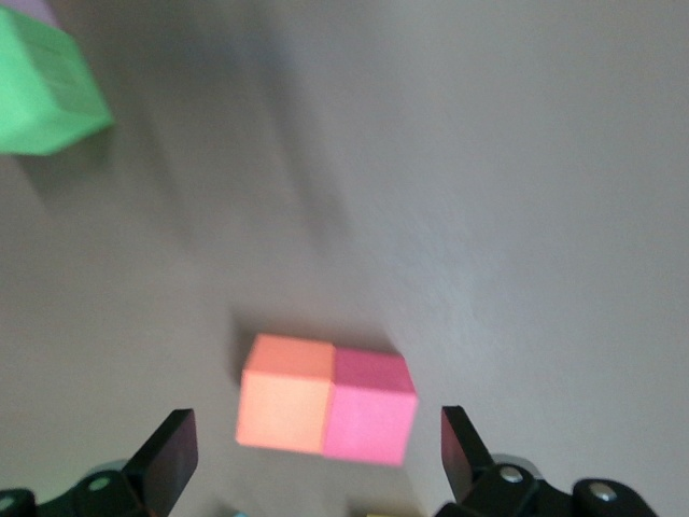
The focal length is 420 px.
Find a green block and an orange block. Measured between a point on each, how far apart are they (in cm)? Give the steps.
Green block: pixel (45, 85), depth ≈ 24.1 cm
Orange block: pixel (284, 393), depth ≈ 28.9 cm
Difference across the image ≈ 23.6 cm
Depth difference = 28.9 − 24.1 = 4.8 cm
Distance = √(difference across the image² + depth difference²) = √(23.6² + 4.8²) = 24.1 cm
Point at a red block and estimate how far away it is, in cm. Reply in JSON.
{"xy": [368, 407], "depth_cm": 29.4}
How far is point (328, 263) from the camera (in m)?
0.33
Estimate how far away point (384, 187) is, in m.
0.31
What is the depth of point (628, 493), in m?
0.09
